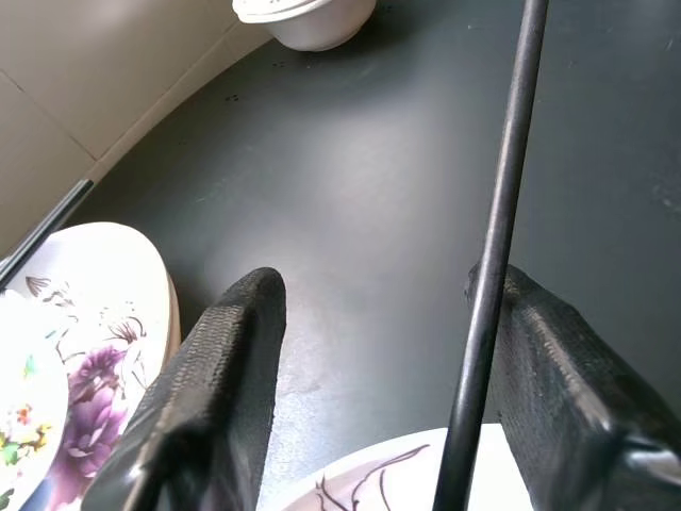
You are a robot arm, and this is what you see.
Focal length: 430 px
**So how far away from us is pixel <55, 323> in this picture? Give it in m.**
0.219m

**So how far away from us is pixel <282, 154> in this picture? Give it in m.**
0.286m

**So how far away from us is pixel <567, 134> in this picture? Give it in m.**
0.201m

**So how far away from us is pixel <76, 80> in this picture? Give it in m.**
0.351m

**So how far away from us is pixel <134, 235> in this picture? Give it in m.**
0.231m

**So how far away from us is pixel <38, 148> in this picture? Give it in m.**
0.341m

